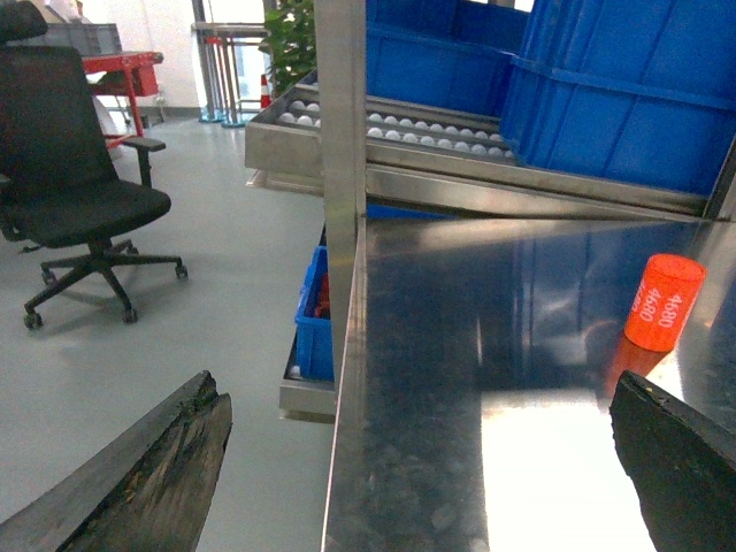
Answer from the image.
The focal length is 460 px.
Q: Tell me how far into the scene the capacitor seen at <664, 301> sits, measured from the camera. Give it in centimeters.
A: 42.2 centimeters
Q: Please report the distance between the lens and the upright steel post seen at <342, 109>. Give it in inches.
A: 25.5 inches
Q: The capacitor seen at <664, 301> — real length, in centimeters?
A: 9.6 centimeters
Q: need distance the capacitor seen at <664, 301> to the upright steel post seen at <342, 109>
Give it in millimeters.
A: 466 millimeters
